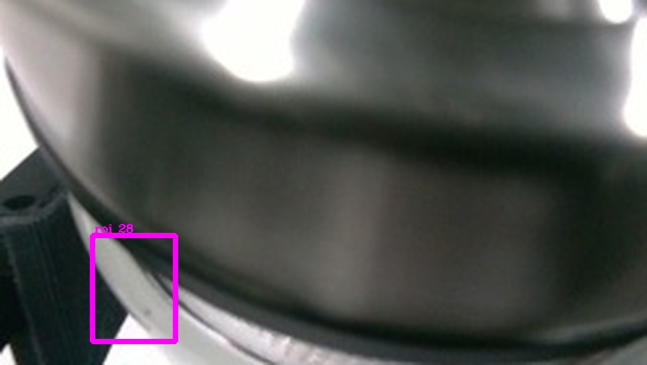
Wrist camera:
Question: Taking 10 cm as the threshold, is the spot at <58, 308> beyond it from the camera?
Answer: No

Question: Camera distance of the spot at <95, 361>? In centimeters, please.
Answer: 8.5

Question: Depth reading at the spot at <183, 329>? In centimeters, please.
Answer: 7.8

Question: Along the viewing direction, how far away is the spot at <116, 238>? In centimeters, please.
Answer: 8.2

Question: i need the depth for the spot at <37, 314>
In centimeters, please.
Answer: 7.7

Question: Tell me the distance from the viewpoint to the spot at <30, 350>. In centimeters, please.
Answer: 8.1

